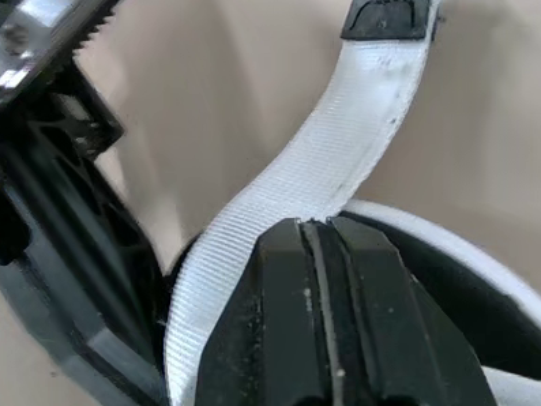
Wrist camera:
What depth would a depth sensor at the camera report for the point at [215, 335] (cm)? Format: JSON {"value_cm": 6.8}
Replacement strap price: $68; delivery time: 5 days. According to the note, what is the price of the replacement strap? The replacement strap costs $68.
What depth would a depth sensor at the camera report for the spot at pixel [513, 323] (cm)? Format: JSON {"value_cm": 9.2}
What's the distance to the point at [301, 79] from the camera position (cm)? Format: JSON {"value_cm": 14.1}
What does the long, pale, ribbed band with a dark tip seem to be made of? It seems to be made of woven fabric.
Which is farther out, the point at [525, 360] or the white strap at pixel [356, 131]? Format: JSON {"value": "white strap at pixel [356, 131]"}
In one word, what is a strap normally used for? Fastening
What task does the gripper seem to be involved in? It seems to be handling or reaching for a white strap.
